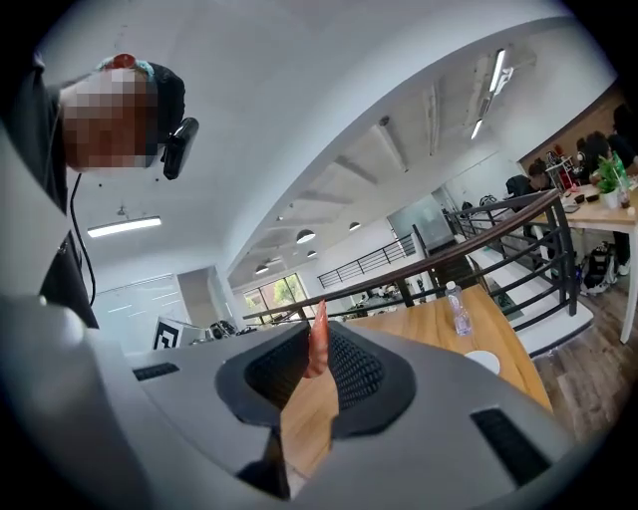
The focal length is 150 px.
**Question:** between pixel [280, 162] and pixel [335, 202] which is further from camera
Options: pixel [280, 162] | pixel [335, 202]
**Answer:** pixel [335, 202]

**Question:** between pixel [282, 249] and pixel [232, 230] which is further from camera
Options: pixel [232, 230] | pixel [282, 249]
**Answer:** pixel [282, 249]

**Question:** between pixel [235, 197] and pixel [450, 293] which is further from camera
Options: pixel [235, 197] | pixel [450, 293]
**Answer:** pixel [235, 197]

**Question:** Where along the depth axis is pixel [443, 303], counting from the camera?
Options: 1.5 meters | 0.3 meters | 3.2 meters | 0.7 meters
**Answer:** 0.7 meters

